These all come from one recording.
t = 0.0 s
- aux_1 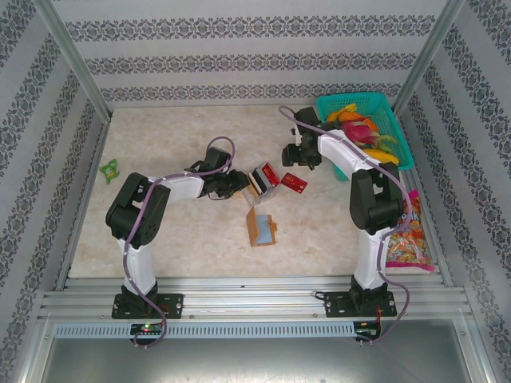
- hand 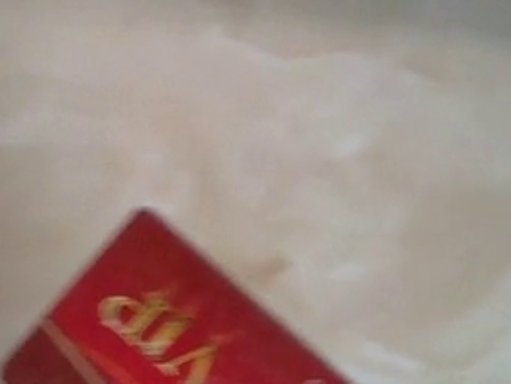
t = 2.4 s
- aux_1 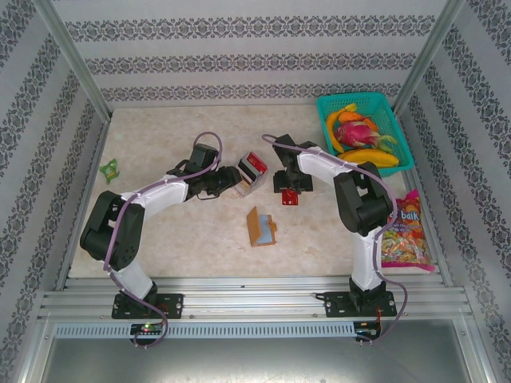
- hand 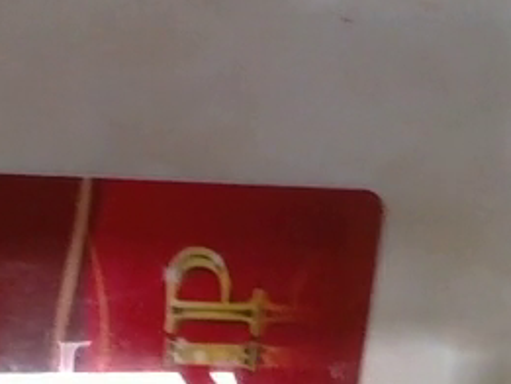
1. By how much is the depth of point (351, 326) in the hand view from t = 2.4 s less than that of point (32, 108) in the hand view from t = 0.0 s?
6.3cm
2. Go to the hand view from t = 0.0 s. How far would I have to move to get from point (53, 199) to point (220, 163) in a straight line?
~3.7cm
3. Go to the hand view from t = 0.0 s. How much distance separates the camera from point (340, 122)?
~16.1cm
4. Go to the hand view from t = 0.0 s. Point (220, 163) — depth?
~16.3cm
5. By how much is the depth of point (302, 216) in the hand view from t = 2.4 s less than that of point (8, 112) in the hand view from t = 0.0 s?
6.9cm
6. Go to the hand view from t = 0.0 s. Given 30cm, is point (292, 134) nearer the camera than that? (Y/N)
Y
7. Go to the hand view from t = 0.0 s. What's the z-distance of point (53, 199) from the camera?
~16.6cm
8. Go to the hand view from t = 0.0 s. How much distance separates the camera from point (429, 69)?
~15.9cm
